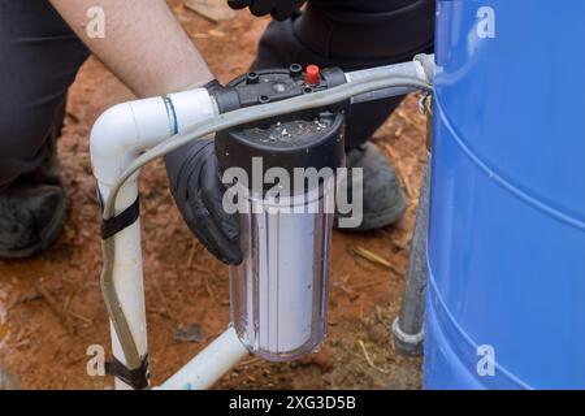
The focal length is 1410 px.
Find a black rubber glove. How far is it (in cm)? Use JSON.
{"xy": [203, 199], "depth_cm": 149.4}
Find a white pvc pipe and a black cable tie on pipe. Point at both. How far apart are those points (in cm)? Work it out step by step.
White pvc pipe: at (111, 164), depth ~ 144.0 cm
Black cable tie on pipe: at (120, 219), depth ~ 148.5 cm
Offset in the image plane ~ 5.6 cm
Depth offset = 148.5 - 144.0 = 4.5 cm
Total distance = sqrt(offset in the image plane**2 + depth offset**2) = sqrt(5.6**2 + 4.5**2) = 7.2 cm
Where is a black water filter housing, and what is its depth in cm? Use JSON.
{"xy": [284, 219], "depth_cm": 142.6}
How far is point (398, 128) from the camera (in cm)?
250.1
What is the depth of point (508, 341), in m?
1.37
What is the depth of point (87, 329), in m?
2.08
